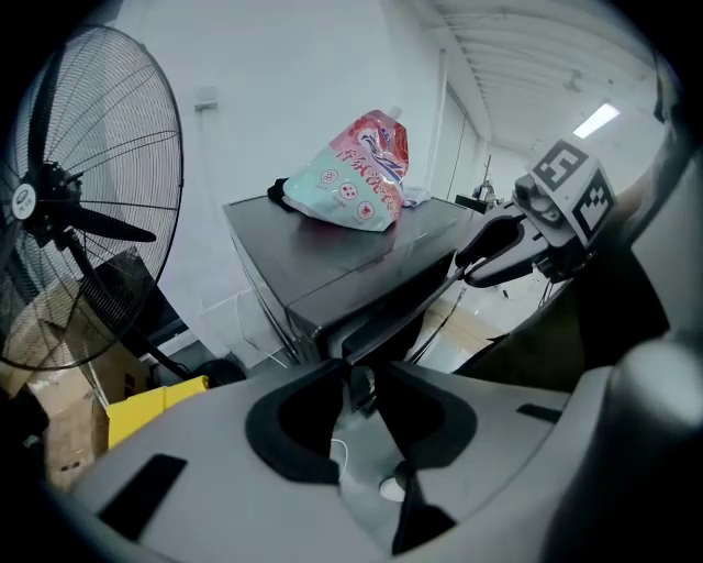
How far off is the surface at (x=233, y=272) from whoever took this picture in centimetres? -> Its depth is about 66.3 centimetres.
What is the distance between the camera and the drawer seen at (x=385, y=313) in centimetres? -> That's 13.4 centimetres.
For the log: distance between the drawer seen at (x=385, y=313) and the surface at (x=483, y=335) in centimetres? -> It comes to 165.0 centimetres.
Estimate the camera's range to the surface at (x=419, y=385). (in centimetres) -> About 6.3 centimetres.
Need depth of the surface at (x=234, y=207) from the camera. (in centimetres) -> Approximately 34.3 centimetres.
the depth at the surface at (x=483, y=335) in centimetres? -> 122.8 centimetres or so.
In this picture, how far from the camera is the surface at (x=497, y=217) in centimetres? -> Depth: 16.8 centimetres.
